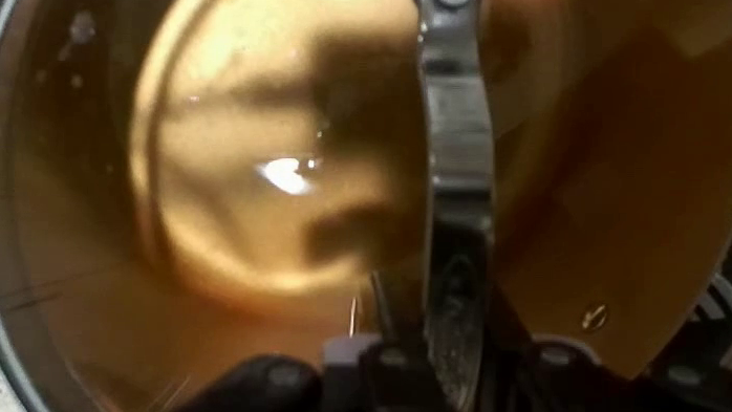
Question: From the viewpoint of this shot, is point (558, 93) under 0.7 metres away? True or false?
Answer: True

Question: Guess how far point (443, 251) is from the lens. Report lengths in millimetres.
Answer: 158

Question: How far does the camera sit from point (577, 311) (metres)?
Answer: 0.311

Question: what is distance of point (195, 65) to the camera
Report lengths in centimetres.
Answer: 32.5

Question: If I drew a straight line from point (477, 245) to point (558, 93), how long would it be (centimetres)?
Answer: 20.3

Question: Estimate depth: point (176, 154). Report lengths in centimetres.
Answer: 33.5

